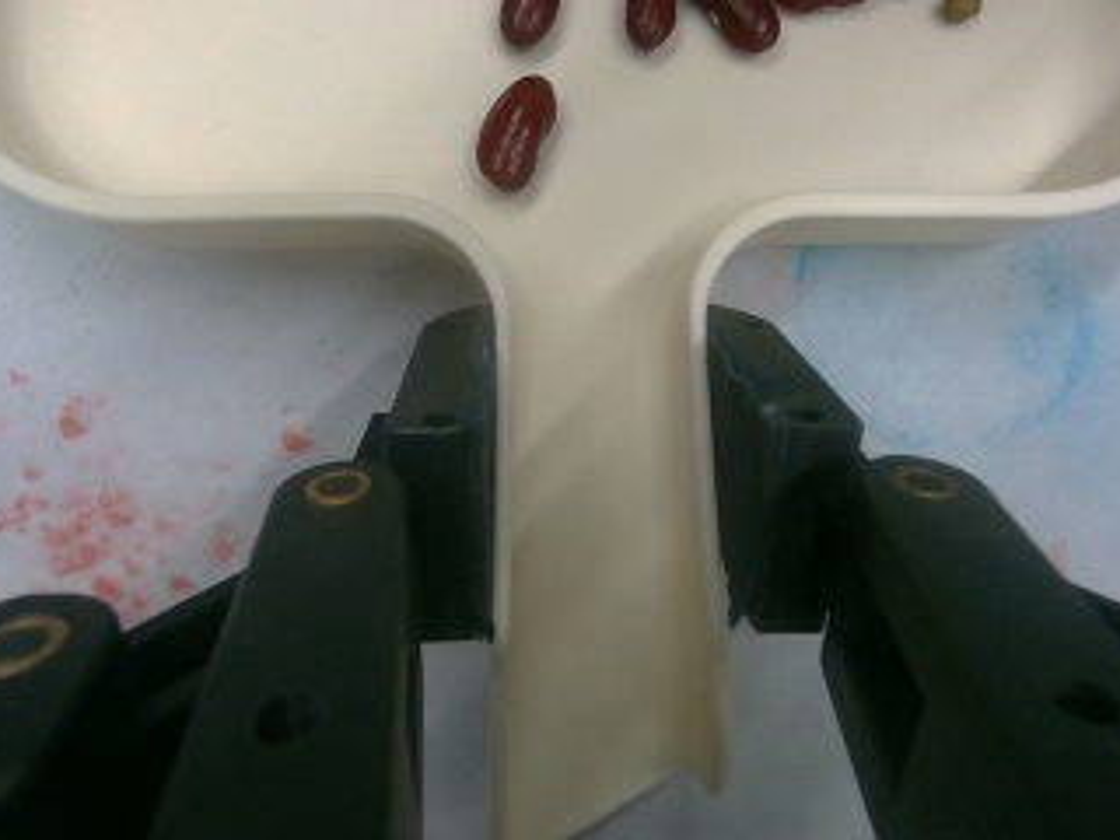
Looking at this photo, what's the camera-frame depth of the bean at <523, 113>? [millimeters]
100 mm.
